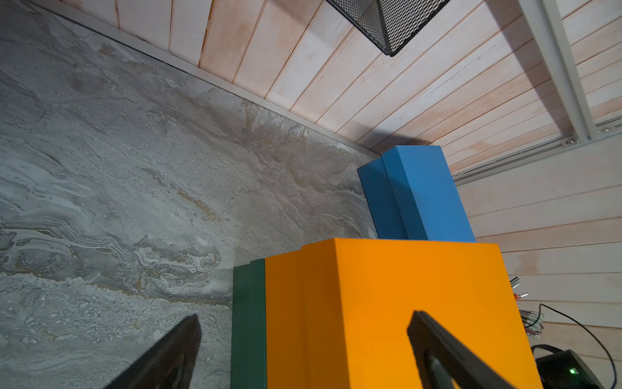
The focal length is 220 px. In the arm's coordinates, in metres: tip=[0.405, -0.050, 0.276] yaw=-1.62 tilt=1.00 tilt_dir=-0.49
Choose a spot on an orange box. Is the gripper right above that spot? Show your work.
Orange box: pixel (346, 289)
Going straight down, the gripper lands at: (199, 304)
Offset right in the picture ≈ 0.046 m
Offset up in the picture ≈ 0.013 m
Picture right, in the arm's axes = (cos(yaw), sin(yaw)) = (cos(-1.62), sin(-1.62)) = (-0.049, -0.999)
Picture up, in the arm's axes = (-sin(yaw), cos(yaw)) = (0.999, -0.049)
Move = offset right × picture right + offset up × picture up = 0.046 × (-0.049, -0.999) + 0.013 × (0.999, -0.049) = (0.011, -0.047) m
Target = tip + move = (0.405, -0.050) + (0.011, -0.047) = (0.416, -0.097) m
Distance to move = √(0.011² + (-0.047)²) = 0.048 m
Lined up (within 0.02 m)? 0.048 ≥ 0.02, so no
